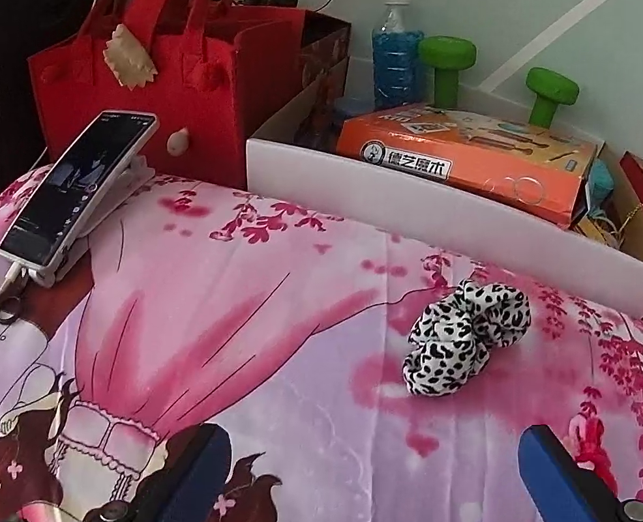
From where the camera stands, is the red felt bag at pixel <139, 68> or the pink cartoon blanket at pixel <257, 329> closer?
the pink cartoon blanket
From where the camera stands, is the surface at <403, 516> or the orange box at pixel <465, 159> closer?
the surface at <403, 516>
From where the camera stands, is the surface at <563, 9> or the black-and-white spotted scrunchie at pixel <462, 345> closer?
the black-and-white spotted scrunchie at pixel <462, 345>
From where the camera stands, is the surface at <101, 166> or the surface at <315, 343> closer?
the surface at <315, 343>
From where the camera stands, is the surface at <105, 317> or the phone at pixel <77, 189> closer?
the surface at <105, 317>
